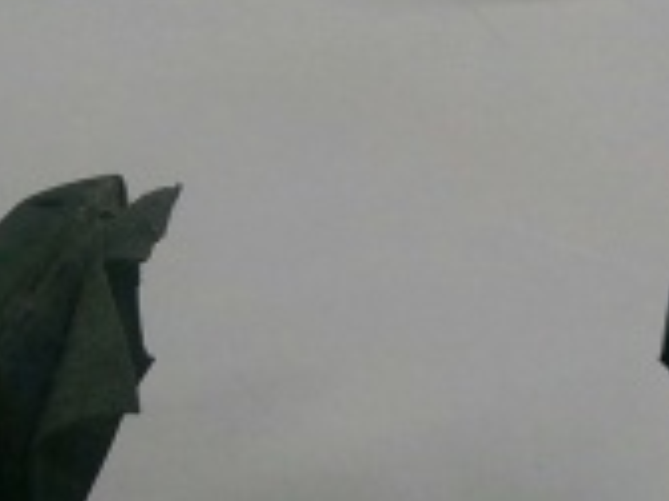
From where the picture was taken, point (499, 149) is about twenty-three centimetres away.
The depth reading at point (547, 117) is twenty-four centimetres.
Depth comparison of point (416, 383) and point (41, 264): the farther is point (416, 383).
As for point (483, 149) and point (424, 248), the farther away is point (483, 149).
